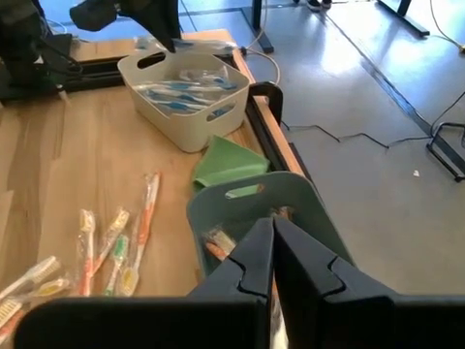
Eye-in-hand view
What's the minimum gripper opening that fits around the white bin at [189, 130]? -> Around 15.3 centimetres, I'd say.
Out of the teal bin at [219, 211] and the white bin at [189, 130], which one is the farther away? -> The more distant is the white bin.
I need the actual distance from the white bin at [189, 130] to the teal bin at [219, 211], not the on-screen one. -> Just about 14.3 centimetres.
